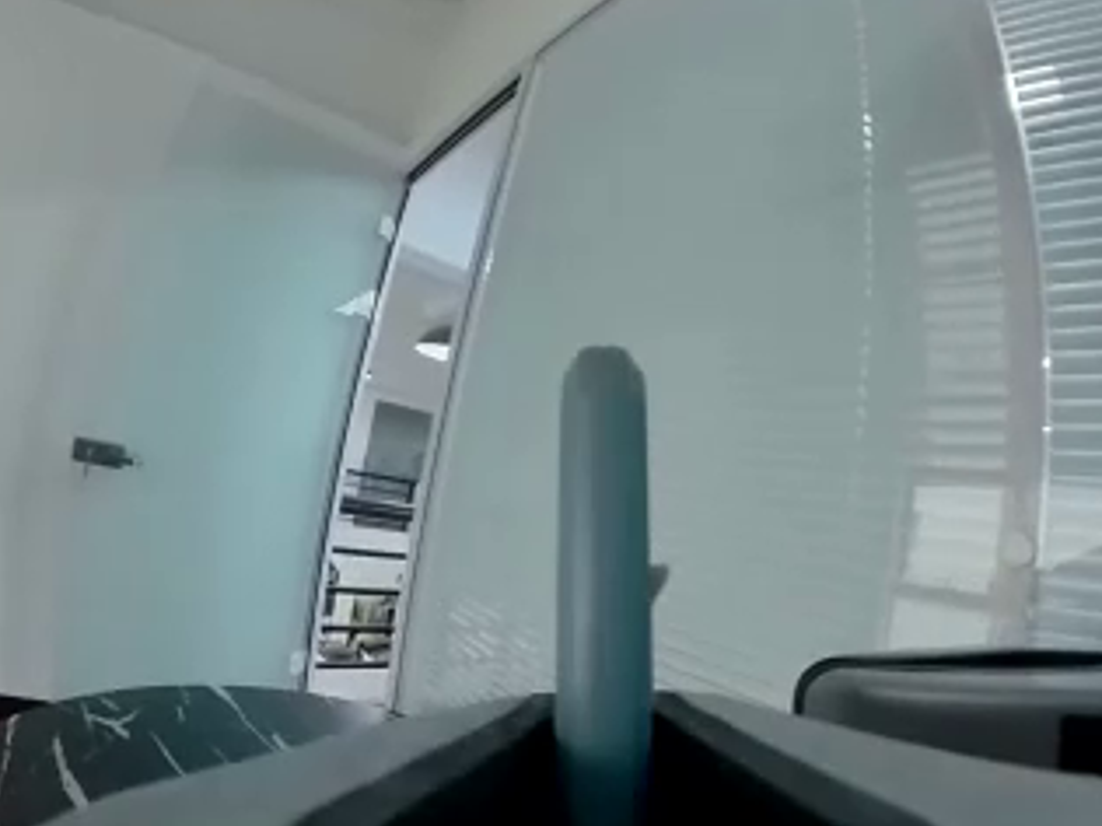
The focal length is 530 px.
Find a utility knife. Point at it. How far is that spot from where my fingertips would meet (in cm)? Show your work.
Where the fingertips would meet: at (639, 688), depth ≈ 11.0 cm
Utility knife: at (599, 607), depth ≈ 9.7 cm
Forward = object depth - fingertip depth = 9.7 - 11.0 = -1.3 cm
Right of the fingertips ≈ -0.9 cm
Down from the fingertips ≈ -2.3 cm
Distance = √(forward² + right² + down²) = √((-1.3)² + (-0.9)² + (-2.3)²) = 2.8 cm
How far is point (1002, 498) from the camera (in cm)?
44.8
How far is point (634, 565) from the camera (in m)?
0.099
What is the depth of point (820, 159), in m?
0.669
